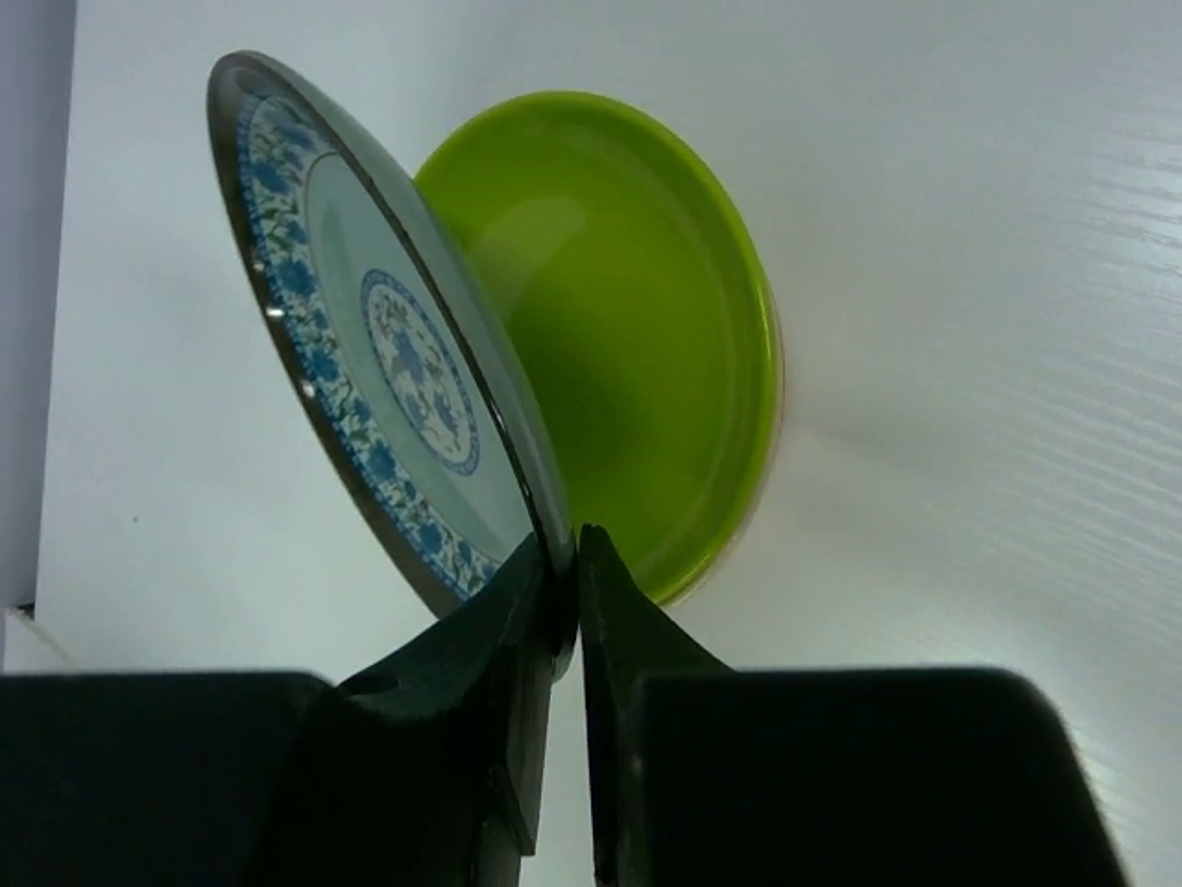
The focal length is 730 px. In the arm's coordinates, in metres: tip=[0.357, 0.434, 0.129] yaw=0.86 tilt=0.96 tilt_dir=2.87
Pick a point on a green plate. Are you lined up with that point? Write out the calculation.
Green plate: at (647, 333)
Where the gripper would land if lowered straight down: (711, 503)
Gap right in the picture ~ -0.021 m
Gap up in the picture ~ 0.050 m
Picture right, in the arm's axes = (cos(yaw), sin(yaw)) = (cos(0.86), sin(0.86)) = (0.652, 0.758)
Picture up, in the arm's axes = (-sin(yaw), cos(yaw)) = (-0.758, 0.652)
Move = gap right * picture right + gap up * picture up = -0.021 * (0.652, 0.758) + 0.050 * (-0.758, 0.652) = (-0.052, 0.017) m
Goal = tip + move = (0.357, 0.434) + (-0.052, 0.017) = (0.305, 0.451) m
Length of the move = sqrt((-0.052)**2 + 0.017**2) = 0.055 m
Lined up (within 0.02 m)? 0.055 >= 0.02, so no
